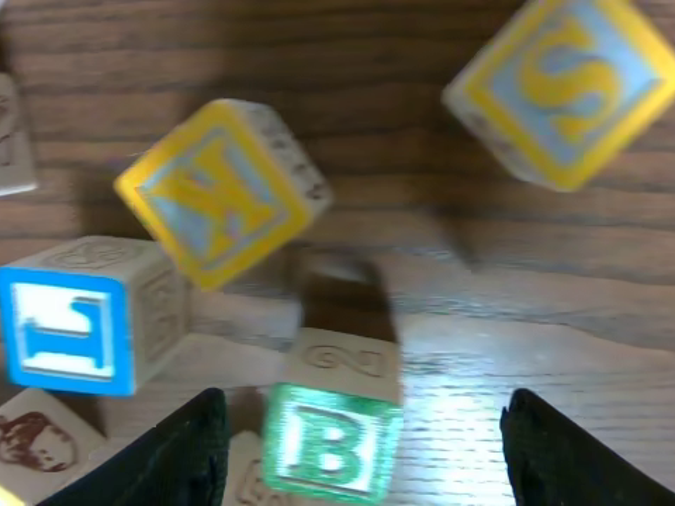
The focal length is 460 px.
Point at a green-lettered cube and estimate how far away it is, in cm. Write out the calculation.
Pixel: (335, 409)
Edge pixels: (270, 404), (400, 429)
Span in pixels = √((400 - 270)² + (429 - 404)²) = 132 px
Physical span ≈ 3.0 cm
Distance from the camera = focal length · physical span / span in pixels = 460 · 3.0 / 132 = 10.5 cm
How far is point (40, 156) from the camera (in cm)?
12.3
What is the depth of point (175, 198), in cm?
9.2
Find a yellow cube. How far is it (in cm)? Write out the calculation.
Pixel: (225, 191)
Edge pixels: (177, 128), (274, 249)
Span in pixels = √((274 - 177)² + (249 - 128)²) = 155 px
Physical span ≈ 3.0 cm
Distance from the camera = focal length · physical span / span in pixels = 460 · 3.0 / 155 = 8.9 cm
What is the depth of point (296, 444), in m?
0.106
